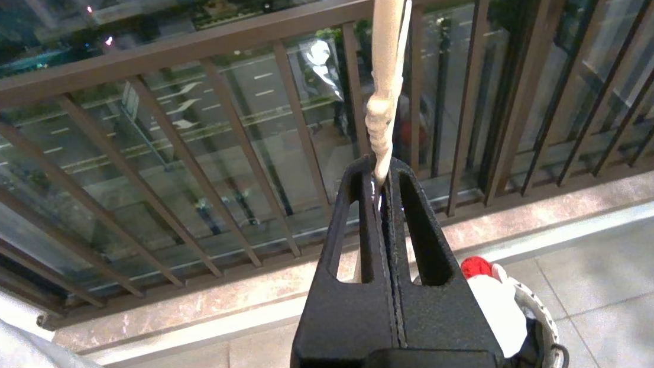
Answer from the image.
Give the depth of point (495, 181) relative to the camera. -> About 45.2 inches.
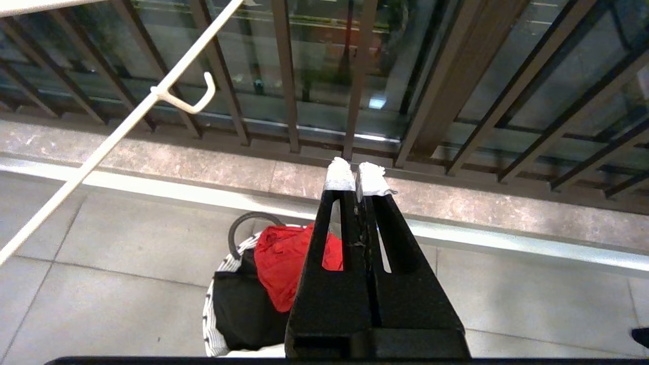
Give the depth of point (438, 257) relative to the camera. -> About 41.3 inches.
